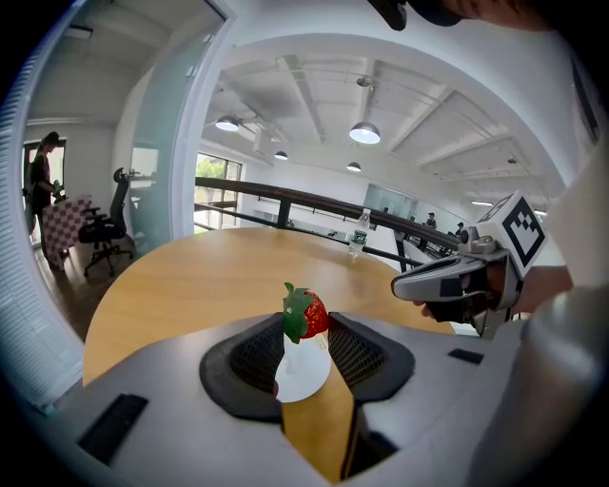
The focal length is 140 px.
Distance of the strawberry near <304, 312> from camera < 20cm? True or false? True.
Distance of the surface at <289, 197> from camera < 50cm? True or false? False.
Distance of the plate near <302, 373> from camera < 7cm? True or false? False.
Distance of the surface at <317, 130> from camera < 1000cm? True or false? True.
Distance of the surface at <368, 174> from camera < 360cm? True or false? False.
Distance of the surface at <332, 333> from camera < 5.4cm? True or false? False.
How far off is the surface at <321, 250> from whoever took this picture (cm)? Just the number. 64.8
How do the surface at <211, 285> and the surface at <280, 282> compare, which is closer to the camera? surface at <211, 285>
